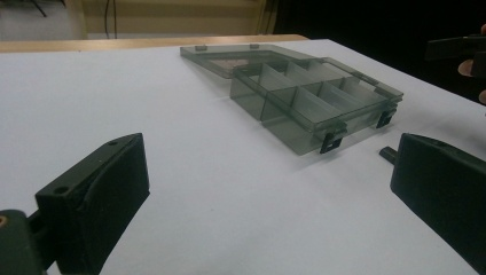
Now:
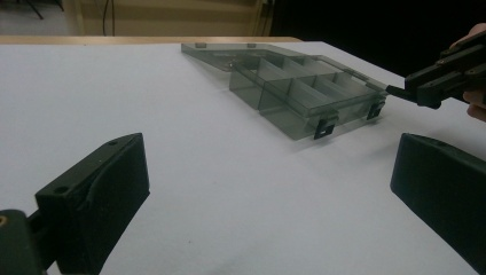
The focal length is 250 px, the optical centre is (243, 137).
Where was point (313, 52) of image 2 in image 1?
[319, 53]
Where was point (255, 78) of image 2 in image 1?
[256, 87]
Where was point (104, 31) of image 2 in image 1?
[106, 28]
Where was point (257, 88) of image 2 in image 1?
[259, 97]
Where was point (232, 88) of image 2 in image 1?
[232, 96]
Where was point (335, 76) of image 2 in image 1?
[342, 81]
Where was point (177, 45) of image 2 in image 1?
[176, 48]
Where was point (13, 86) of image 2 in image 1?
[0, 101]
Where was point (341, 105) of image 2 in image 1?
[349, 117]
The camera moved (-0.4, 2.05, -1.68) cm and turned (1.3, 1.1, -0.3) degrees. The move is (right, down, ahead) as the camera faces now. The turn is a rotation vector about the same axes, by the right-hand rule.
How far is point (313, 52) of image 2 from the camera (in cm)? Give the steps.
In image 1: (319, 53)
Lens distortion: small
Corrected for the turn = (319, 53) rotated by (-1.3, -1.1, 0.3) degrees = (314, 60)
Shift in y = 60 − 52 = 8 px, too small to triangulate
Depth ≈ 59.7 cm
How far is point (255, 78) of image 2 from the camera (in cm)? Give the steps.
In image 1: (256, 87)
Lens distortion: small
Corrected for the turn = (256, 87) rotated by (-1.3, -1.1, 0.3) degrees = (251, 93)
Shift in y = 93 − 78 = 15 px
Pixels from centre = 93 − 137 = -44 px
Depth = (focal length × move down − pixels from centre × move ahead) ÷ shift = (250 × 2.05 − (-44) × (-1.68)) ÷ 15 = (512.5 − 73.92) ÷ 15 = 438.58 ÷ 15 = 29.2 cm
